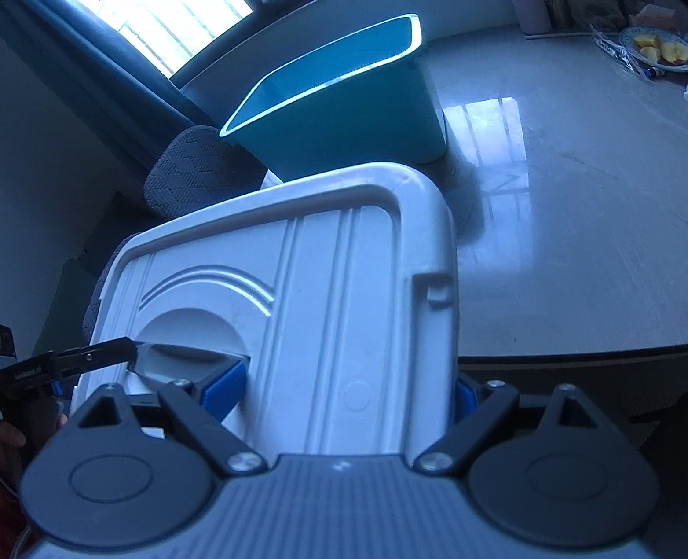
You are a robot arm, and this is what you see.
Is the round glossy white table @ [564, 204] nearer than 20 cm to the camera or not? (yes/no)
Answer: No
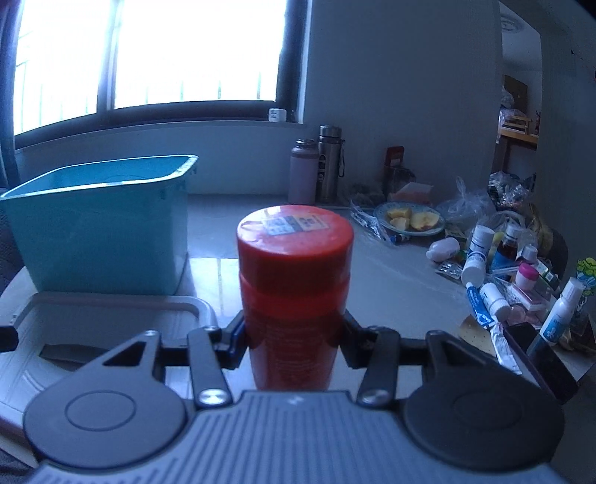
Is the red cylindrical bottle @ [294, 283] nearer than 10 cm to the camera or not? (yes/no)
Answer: Yes
